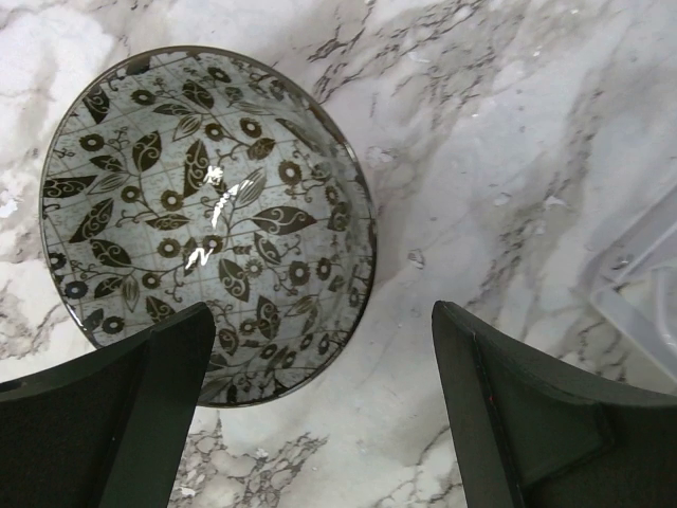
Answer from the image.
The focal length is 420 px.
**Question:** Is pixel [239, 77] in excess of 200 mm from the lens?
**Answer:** no

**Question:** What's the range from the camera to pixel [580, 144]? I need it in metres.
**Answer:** 0.156 m from the camera.

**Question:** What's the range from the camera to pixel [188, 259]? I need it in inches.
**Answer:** About 7.1 in from the camera.

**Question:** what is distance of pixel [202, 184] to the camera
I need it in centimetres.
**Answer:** Its depth is about 17.5 cm.

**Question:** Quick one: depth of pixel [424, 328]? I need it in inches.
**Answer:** It's about 7.2 in away.

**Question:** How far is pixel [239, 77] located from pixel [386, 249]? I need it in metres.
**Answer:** Looks like 0.089 m.

